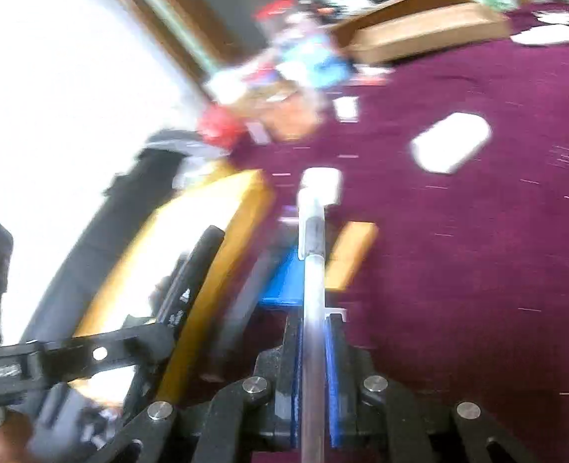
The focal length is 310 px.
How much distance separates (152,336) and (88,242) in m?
1.285

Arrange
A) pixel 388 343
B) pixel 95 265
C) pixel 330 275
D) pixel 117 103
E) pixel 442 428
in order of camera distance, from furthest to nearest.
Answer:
1. pixel 117 103
2. pixel 95 265
3. pixel 330 275
4. pixel 388 343
5. pixel 442 428

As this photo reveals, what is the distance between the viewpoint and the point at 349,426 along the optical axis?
6.1cm

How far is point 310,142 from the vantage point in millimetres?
456

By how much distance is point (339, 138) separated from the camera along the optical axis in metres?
0.405

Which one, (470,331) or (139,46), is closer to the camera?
(470,331)

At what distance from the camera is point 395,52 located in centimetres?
47.0

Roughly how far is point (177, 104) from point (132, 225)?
0.925 meters

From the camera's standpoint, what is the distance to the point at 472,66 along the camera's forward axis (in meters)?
0.344

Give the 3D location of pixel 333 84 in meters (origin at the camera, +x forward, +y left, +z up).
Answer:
(0.559, -0.094, 0.295)

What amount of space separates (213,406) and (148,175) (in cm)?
151.7

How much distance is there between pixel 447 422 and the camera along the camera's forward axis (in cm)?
5.7

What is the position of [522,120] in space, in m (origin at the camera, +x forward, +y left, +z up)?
(0.214, -0.225, 0.112)

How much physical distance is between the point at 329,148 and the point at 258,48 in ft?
4.865

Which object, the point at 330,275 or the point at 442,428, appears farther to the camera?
the point at 330,275

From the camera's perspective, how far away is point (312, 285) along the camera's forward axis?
0.134m

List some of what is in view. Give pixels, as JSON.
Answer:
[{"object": "clear-barrelled pen", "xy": [311, 289]}]

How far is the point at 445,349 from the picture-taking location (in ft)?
0.462
